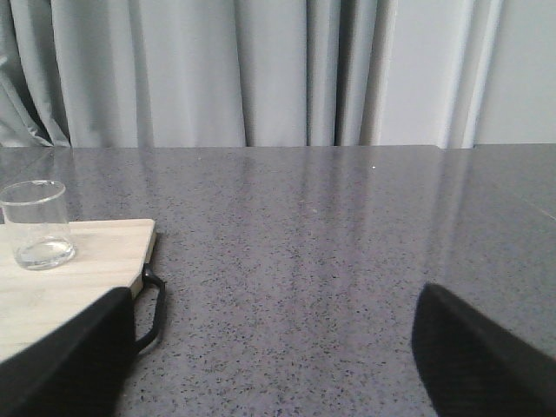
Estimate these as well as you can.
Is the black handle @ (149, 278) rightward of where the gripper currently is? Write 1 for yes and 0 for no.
0

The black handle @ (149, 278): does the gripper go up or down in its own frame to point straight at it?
down

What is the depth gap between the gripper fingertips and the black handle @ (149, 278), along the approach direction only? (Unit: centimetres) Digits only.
21.2

